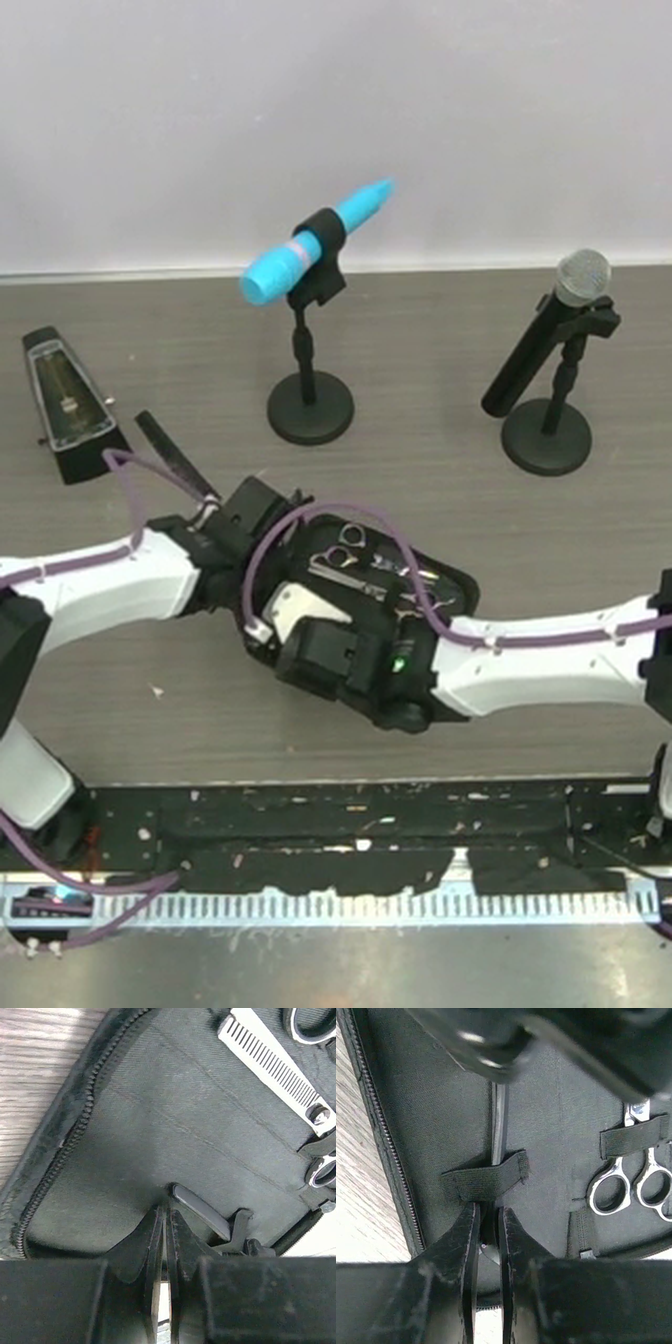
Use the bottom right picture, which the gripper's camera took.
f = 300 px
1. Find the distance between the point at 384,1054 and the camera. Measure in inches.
4.6 inches.
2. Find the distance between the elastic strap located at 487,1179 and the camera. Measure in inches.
5.5 inches.
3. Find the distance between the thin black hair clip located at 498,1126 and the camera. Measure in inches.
5.4 inches.
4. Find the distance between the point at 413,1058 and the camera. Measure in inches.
4.7 inches.
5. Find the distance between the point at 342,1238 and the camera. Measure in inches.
5.5 inches.
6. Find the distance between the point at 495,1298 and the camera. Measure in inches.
6.8 inches.
